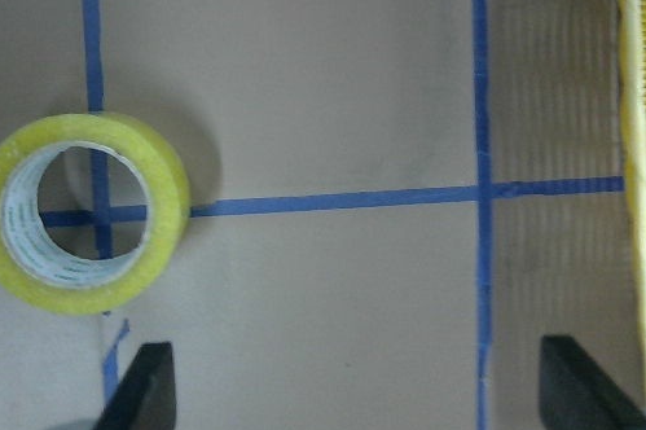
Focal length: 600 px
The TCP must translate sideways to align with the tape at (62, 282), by fifteen centimetres to the left.
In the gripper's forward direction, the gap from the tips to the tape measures seventeen centimetres.
